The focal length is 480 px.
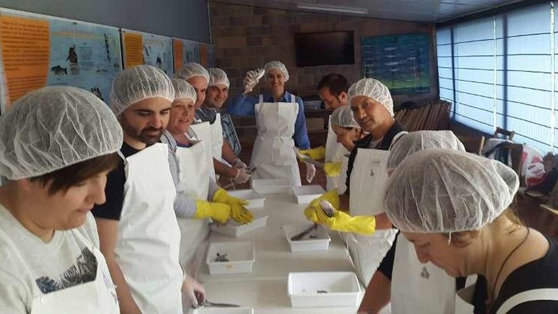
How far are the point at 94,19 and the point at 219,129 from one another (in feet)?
4.29

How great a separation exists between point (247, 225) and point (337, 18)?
6.10 metres

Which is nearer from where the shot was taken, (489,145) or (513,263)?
(513,263)

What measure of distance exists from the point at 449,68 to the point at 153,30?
515cm

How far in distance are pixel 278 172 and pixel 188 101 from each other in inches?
74.8

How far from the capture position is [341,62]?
7855 millimetres

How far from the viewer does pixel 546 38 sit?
13.7 feet

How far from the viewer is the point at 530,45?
14.9 feet

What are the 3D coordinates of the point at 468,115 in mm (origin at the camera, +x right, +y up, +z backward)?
(2678, 592, -6750)

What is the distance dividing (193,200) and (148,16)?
7.05 ft

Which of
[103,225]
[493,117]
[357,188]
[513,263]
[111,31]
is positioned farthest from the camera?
[493,117]

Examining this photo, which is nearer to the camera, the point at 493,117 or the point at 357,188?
the point at 357,188

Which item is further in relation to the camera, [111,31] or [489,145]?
[489,145]

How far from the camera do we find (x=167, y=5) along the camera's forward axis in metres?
4.43

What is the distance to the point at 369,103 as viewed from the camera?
208 centimetres

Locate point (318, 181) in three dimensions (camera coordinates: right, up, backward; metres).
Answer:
(0.48, -0.29, -5.81)

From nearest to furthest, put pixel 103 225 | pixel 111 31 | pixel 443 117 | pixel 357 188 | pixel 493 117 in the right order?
1. pixel 103 225
2. pixel 357 188
3. pixel 111 31
4. pixel 493 117
5. pixel 443 117

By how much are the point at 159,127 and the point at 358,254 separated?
960mm

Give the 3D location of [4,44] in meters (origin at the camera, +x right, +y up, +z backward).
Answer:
(-0.94, 0.39, -1.64)

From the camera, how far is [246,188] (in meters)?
5.15

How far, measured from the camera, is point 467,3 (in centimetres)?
493

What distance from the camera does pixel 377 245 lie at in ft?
6.60

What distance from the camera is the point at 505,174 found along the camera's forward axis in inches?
39.7
